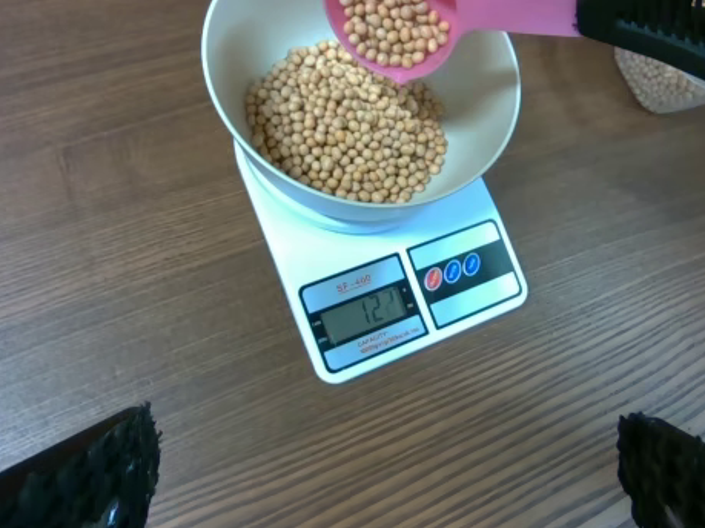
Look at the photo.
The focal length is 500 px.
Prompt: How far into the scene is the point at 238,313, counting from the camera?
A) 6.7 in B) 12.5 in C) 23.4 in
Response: B

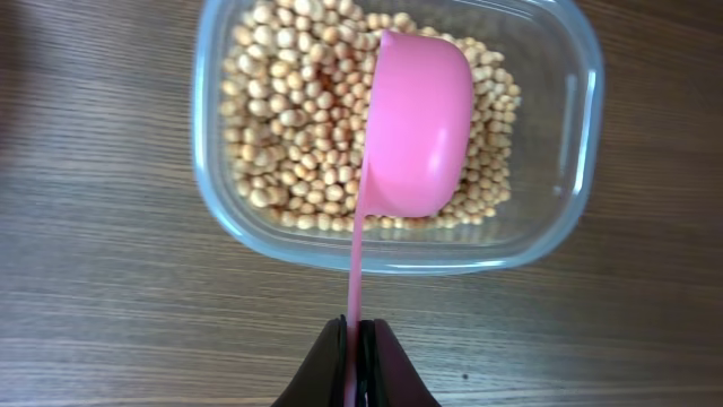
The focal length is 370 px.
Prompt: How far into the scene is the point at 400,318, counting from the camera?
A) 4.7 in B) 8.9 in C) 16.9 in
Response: B

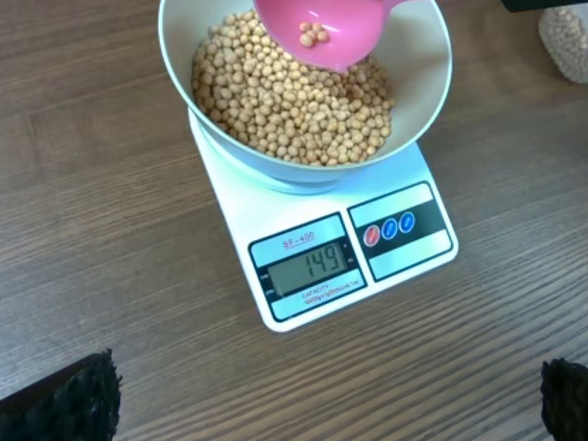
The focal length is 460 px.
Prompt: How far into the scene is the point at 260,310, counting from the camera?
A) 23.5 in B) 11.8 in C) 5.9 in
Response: B

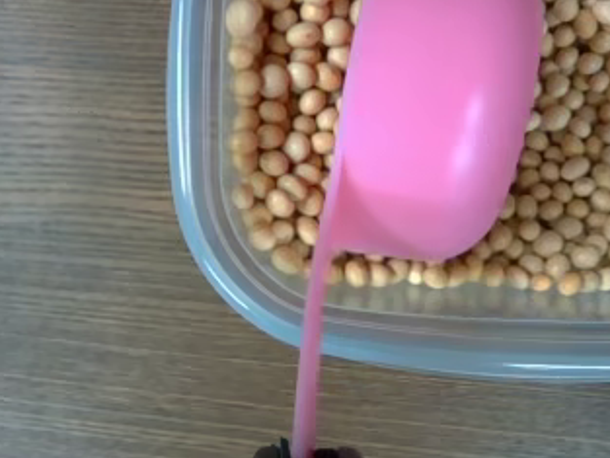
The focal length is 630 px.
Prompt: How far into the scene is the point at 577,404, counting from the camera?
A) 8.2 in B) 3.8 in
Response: A

